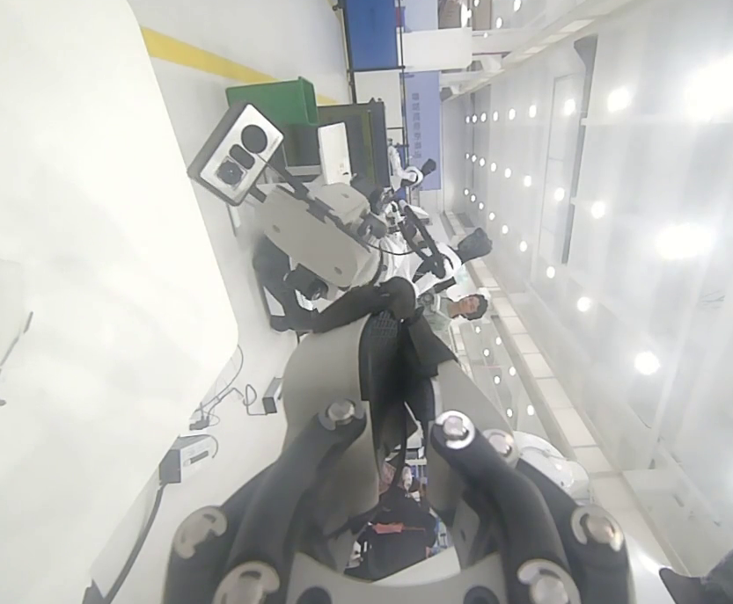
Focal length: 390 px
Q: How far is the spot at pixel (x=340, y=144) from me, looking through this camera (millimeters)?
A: It's about 2452 mm away.
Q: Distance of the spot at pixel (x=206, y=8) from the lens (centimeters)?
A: That's 240.8 cm.
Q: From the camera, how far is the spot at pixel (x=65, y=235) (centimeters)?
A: Approximately 48.7 cm.
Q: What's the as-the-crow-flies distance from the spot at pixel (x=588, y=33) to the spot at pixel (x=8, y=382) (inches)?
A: Approximately 294.8 in.
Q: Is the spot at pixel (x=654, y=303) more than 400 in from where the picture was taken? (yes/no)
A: No.
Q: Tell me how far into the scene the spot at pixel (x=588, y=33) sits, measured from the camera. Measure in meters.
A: Somewhere near 5.656 m.
